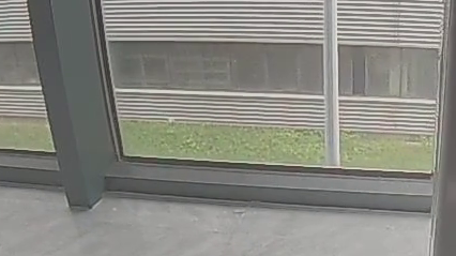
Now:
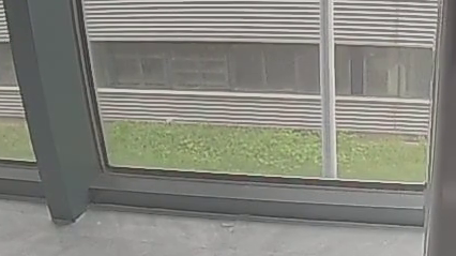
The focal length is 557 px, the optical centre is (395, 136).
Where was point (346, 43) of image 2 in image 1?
[348, 43]
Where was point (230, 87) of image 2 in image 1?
[240, 78]
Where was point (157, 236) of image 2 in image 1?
[170, 222]
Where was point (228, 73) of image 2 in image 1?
[238, 65]
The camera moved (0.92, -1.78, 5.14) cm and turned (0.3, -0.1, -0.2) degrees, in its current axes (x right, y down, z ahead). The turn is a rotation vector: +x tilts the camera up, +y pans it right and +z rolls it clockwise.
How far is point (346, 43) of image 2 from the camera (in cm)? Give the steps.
Match in image 1: (348, 43)
Lens distortion: small
Without the rotation = (348, 43) rotated by (-0.3, 0.1, 0.2) degrees = (349, 46)
Disparity in x = 349 - 346 = 3 px, too small to triangulate
Depth by eye ≈ 109.1 cm
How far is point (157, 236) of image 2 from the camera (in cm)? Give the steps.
Match in image 1: (170, 222)
Lens distortion: too large to triangulate
Depth by eye ≈ 110.7 cm
